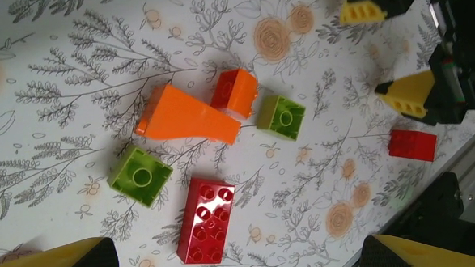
- Quick question: if the gripper goes left, does it move away from the green brick at (141, 175)? Reply YES or NO.
= NO
- Which way do you shift the gripper sideways to widen the gap between it and the small red lego at (210, 197)?
= right
- If the gripper moves 7.7 inches forward, will its fingertips undershoot the small red lego at (210, 197)? Reply YES or NO.
= NO
